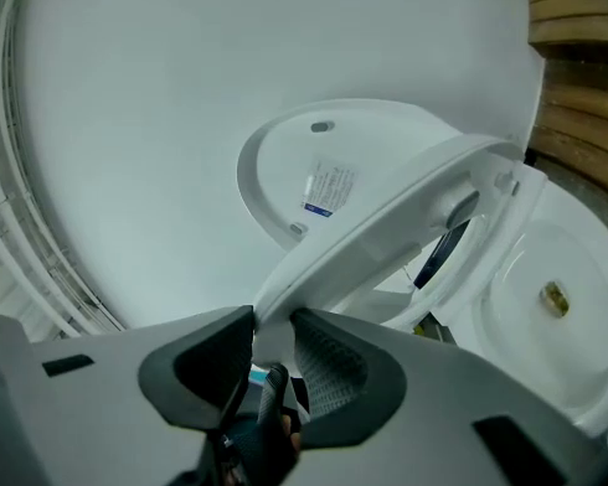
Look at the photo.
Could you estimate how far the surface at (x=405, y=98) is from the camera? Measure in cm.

31.8 cm

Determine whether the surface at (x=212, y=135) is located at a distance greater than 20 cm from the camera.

Yes

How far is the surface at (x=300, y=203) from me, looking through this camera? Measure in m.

0.446 m

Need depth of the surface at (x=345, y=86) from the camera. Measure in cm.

31.4 cm

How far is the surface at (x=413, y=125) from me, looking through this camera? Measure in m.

0.289 m

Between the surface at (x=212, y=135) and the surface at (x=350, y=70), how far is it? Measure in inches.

13.7 in

